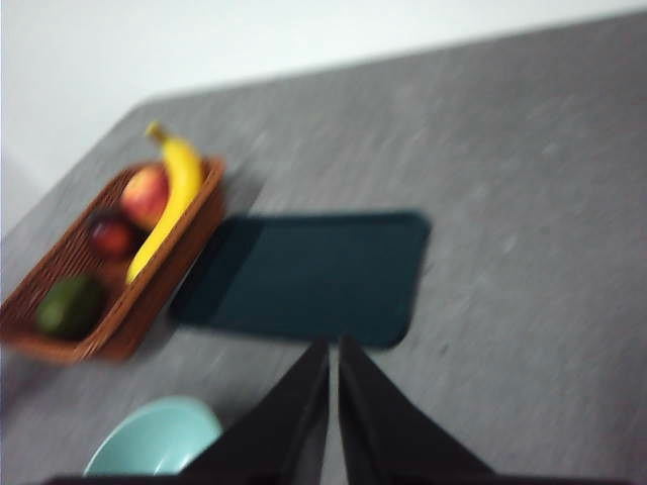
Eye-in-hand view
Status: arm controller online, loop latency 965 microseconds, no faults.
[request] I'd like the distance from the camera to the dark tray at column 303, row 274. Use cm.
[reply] 46.3 centimetres
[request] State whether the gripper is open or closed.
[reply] It looks closed.
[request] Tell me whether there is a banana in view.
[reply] Yes, there is.
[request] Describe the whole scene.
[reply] A gray surface holds a brown basket or tray at the left with a banana, a red and yellow round fruit, a dark reddish round item and a dark green item in it. A flat, dark rectangular tray or board lies near the middle, and a light teal bowl sits at the lower left. Dark gripper fingers reach in from the bottom edge.
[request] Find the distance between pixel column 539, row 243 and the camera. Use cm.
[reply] 39.5 centimetres
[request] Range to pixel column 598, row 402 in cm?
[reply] 29.8 centimetres
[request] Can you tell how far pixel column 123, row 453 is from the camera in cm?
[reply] 35.1 centimetres
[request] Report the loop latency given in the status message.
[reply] The loop latency is 965 microseconds.
